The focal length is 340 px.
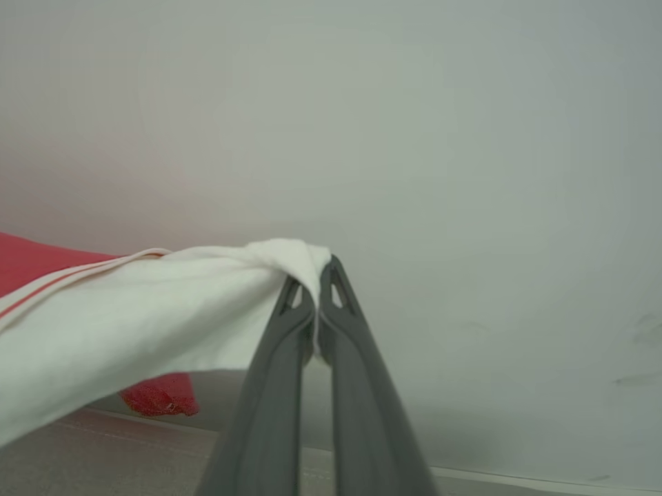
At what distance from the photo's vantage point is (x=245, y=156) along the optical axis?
0.814 feet

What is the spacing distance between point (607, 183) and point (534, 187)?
0.055m

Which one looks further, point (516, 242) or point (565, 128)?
point (516, 242)

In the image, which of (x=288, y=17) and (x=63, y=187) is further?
(x=63, y=187)

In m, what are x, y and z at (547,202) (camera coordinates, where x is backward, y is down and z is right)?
(-0.267, -0.036, 0.168)

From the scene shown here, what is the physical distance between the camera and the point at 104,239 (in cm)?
29.3

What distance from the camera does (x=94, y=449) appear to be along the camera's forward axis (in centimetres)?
26.4

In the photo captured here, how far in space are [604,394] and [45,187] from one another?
634 mm

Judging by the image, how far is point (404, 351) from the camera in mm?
372

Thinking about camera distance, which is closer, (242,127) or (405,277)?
(242,127)

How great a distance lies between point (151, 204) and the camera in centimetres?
27.2

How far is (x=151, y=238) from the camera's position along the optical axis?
29.1 centimetres

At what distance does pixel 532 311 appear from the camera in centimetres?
33.3

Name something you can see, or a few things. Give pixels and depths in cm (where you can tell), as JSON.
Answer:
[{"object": "pale wall", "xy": [493, 172], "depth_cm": 25.4}, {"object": "garment", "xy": [101, 323]}, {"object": "white edge strip", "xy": [560, 486]}]

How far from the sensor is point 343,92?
0.223 meters

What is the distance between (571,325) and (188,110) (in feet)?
1.314

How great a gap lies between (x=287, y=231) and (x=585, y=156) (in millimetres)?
230

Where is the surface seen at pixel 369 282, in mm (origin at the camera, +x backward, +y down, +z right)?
(-317, 33, 36)
